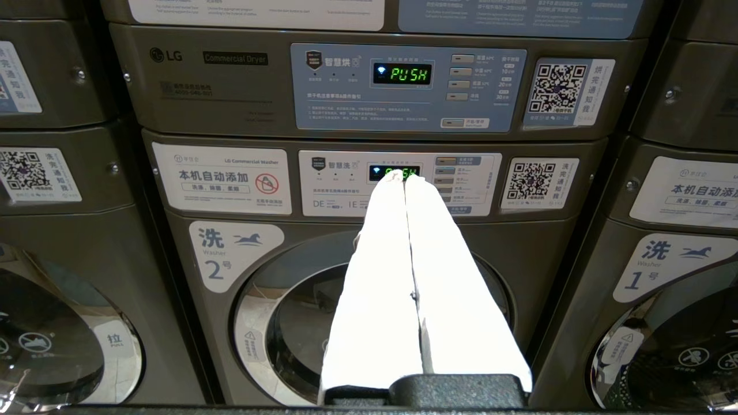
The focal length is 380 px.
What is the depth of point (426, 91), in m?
0.462
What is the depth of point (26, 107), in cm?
47.8
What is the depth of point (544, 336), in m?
0.770
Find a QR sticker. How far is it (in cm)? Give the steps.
Position in the image: (560, 78)
Edge pixels: (557, 113), (558, 64)
Apparent size = sqrt((558 - 557)**2 + (113 - 64)**2) = 49 px
Physical size ~ 6.1 cm
Distance from the camera = focal length * physical size / apparent size = 380 * 6.1 / 49 = 47.3 cm
